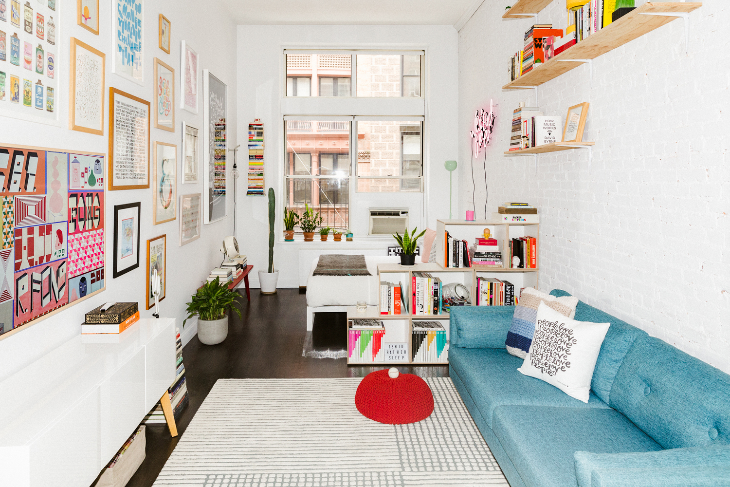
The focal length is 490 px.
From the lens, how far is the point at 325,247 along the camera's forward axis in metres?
6.63

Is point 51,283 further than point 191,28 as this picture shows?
No

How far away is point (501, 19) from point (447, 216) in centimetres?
273

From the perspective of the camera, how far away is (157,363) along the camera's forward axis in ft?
8.36

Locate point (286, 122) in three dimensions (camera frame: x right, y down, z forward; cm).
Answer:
(-110, -170, 690)

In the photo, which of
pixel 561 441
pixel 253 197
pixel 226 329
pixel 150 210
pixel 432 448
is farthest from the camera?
pixel 253 197

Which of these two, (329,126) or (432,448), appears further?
(329,126)

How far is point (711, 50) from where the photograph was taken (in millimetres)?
2086

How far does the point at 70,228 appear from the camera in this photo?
2430 mm

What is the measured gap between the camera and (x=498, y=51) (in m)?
5.05

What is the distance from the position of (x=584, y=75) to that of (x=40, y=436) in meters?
3.42

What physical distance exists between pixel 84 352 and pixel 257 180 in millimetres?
4583

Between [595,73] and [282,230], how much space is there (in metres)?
4.69

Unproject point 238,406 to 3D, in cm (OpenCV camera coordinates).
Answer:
(-81, 103, 312)

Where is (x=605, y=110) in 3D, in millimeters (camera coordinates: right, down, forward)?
(1444, -800, 2947)

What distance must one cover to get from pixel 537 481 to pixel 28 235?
2283 mm

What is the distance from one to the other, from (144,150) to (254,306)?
2.77 metres

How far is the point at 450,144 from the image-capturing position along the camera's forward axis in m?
6.85

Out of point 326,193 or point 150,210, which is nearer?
point 150,210

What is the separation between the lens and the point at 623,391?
2.20m

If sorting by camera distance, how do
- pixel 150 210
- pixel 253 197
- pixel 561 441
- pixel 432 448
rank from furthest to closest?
pixel 253 197 > pixel 150 210 > pixel 432 448 > pixel 561 441

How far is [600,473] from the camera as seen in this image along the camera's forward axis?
1.43m

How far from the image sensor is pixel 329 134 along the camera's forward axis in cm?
696
